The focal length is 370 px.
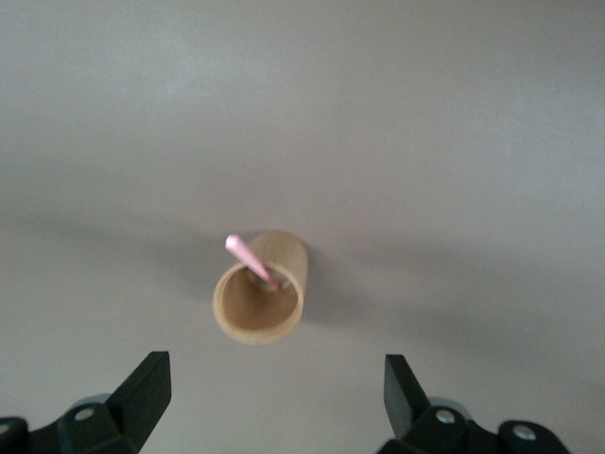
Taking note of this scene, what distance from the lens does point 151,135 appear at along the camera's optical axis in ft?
1.402

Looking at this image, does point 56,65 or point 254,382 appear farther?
point 254,382

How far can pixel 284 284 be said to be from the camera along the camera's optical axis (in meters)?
0.446

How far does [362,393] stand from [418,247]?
214 millimetres

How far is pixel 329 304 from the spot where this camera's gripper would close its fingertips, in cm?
30.4

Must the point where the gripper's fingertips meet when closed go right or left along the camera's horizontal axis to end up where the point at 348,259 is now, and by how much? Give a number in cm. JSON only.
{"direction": "right", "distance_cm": 6.4}

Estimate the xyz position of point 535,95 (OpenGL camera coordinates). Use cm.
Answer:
(25.1, 14.5, -39.4)

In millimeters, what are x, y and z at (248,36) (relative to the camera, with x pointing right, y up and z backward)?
(-62, 210, -397)

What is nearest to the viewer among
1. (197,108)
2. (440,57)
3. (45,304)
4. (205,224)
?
(440,57)

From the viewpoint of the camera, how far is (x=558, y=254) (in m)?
0.432

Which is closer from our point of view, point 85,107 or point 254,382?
point 85,107

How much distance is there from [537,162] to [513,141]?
0.037 m

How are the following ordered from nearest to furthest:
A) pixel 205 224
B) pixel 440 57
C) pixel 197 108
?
1. pixel 440 57
2. pixel 197 108
3. pixel 205 224

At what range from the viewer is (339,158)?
0.421 meters

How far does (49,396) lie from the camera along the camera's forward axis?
1.698 ft

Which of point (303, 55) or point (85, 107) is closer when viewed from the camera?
point (303, 55)

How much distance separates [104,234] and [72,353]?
0.183 meters

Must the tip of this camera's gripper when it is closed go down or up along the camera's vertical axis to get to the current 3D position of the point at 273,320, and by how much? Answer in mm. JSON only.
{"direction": "down", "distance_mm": 32}

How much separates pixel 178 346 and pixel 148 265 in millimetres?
118

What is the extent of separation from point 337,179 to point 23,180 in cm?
38.7

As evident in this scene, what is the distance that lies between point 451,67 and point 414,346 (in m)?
0.335

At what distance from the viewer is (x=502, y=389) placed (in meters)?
0.476

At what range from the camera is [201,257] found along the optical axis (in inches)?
18.03

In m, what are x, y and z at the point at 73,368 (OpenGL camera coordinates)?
(-0.323, -0.195, -0.505)

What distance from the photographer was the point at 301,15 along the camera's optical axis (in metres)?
0.390

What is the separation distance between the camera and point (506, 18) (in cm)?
37.9

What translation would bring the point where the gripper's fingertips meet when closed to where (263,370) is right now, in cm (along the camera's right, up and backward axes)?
(-4.5, -13.1, -32.6)
